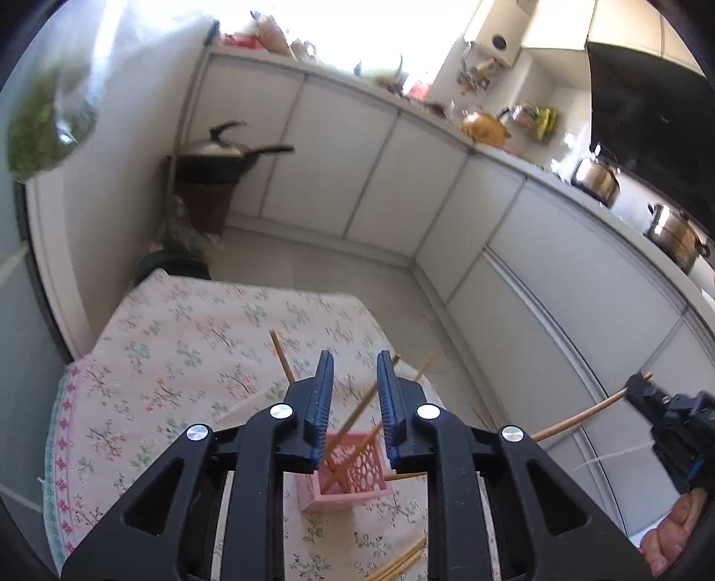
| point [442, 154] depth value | 109 centimeters |
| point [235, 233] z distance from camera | 112 centimeters |
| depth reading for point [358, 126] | 95 centimeters |
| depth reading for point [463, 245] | 109 centimeters |
